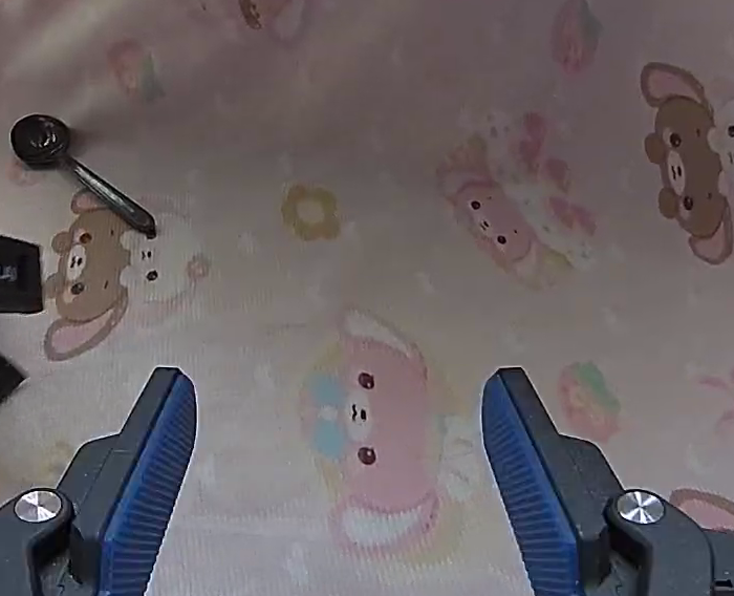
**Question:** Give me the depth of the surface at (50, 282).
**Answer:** 229 mm

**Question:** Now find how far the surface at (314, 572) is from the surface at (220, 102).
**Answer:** 200 mm

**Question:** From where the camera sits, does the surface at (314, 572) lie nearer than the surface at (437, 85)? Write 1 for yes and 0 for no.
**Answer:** 1

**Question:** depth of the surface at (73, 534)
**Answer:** 73 mm

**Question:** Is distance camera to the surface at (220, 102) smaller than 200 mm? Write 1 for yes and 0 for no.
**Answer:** 0

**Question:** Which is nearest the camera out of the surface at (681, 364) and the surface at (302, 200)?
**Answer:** the surface at (681, 364)

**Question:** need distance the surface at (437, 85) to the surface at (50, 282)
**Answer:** 176 mm

